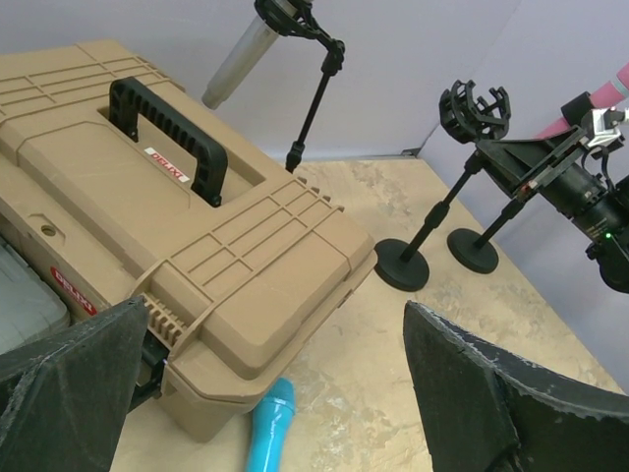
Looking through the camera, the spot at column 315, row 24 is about 49.1 cm away.
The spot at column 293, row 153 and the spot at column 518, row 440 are 55.9 cm apart.
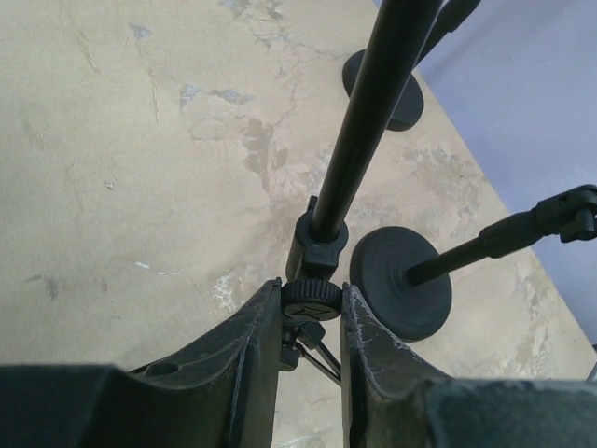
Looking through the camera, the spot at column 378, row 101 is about 8.5 cm away.
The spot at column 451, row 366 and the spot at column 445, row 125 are 30.6 cm apart.
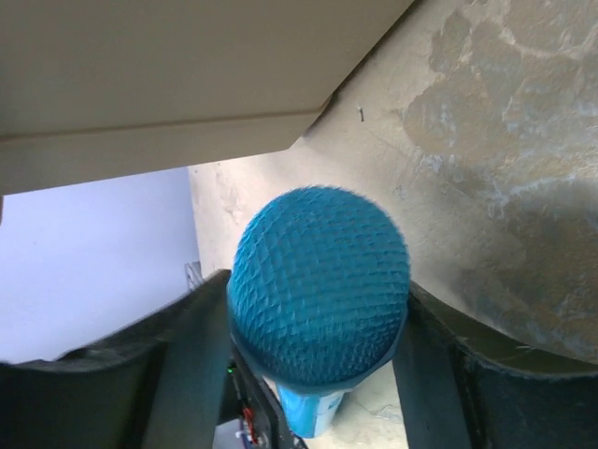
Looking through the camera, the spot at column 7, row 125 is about 12.4 cm away.
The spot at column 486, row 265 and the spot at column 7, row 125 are 15.6 cm apart.
